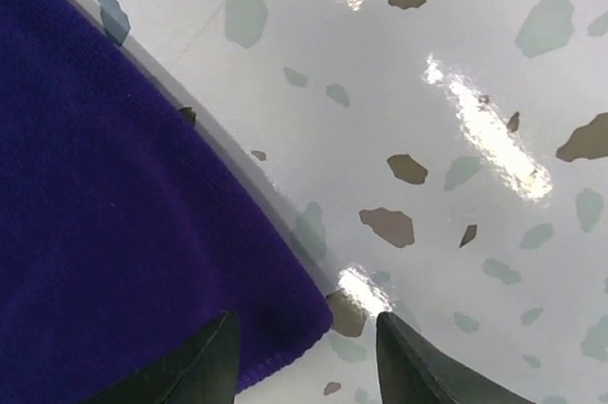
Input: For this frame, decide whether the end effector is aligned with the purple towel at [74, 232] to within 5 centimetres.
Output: no
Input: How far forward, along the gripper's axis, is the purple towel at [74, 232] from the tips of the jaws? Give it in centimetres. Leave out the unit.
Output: 4.4
